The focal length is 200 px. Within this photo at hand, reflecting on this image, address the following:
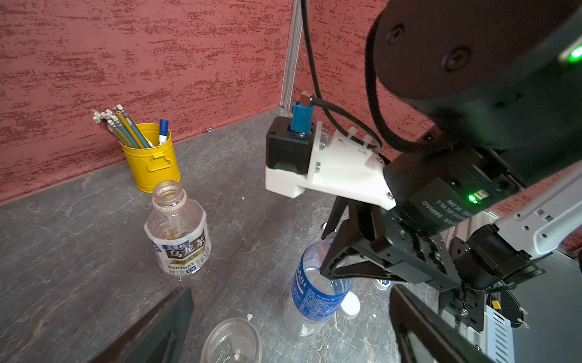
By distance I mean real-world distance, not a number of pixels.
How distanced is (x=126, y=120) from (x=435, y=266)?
1.519ft

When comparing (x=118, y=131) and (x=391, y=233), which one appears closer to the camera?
(x=391, y=233)

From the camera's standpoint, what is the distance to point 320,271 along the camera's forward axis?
20.3cm

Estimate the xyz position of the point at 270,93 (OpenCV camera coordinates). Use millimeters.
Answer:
(-76, -341, 861)

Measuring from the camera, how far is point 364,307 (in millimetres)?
368

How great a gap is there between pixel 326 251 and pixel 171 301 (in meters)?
0.157

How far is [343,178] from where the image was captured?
14.4 centimetres

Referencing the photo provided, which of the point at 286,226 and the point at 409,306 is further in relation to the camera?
the point at 286,226

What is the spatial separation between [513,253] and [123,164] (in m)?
0.808

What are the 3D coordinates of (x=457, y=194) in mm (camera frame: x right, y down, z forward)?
(100, 8, 120)

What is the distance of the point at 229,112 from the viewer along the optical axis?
74.1 centimetres

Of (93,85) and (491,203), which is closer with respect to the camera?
(491,203)

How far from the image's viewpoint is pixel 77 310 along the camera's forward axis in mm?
296

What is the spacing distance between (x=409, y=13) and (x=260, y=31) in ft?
2.390

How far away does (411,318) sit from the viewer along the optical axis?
0.075 metres

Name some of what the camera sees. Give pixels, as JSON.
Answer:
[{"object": "clear green-banded bottle", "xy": [232, 341]}]

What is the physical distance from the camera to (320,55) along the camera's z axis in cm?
76.8

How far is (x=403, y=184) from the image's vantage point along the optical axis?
14.2 cm
